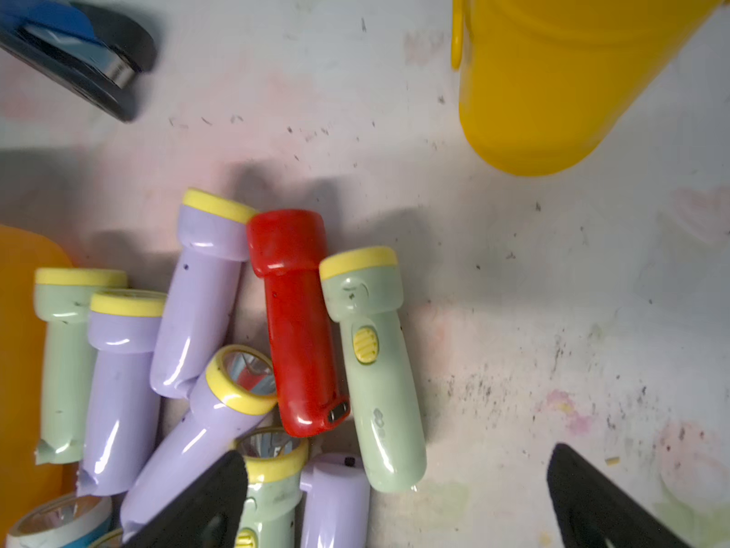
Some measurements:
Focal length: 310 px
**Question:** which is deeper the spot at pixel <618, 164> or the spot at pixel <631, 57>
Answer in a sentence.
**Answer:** The spot at pixel <618, 164> is further away.

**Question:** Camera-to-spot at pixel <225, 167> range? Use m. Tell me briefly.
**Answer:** Depth: 0.25 metres.

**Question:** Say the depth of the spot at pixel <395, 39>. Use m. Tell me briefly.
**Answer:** 0.22 metres or so.

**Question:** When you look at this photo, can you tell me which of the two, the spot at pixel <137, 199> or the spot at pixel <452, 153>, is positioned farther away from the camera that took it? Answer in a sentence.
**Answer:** The spot at pixel <137, 199>, it's more distant.

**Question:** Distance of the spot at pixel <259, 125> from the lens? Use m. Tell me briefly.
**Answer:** Estimated at 0.25 metres.

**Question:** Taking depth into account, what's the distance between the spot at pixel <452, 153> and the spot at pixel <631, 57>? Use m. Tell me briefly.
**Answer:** Approximately 0.12 metres.

